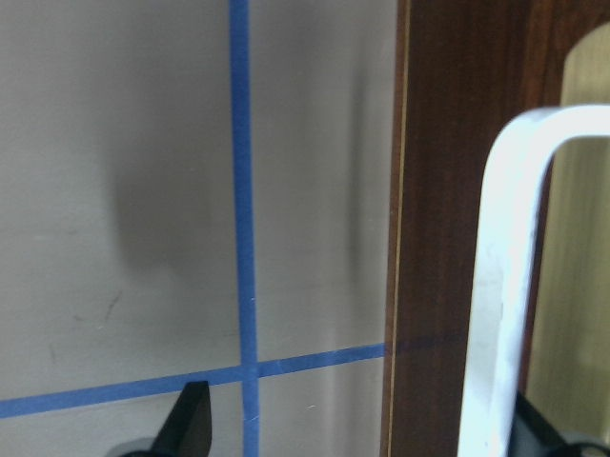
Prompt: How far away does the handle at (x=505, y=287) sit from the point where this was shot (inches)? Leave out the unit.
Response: 4.9

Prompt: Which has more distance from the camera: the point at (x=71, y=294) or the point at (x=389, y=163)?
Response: point at (x=389, y=163)

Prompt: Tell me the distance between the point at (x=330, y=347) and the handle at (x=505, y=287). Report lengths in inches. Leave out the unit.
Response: 6.7

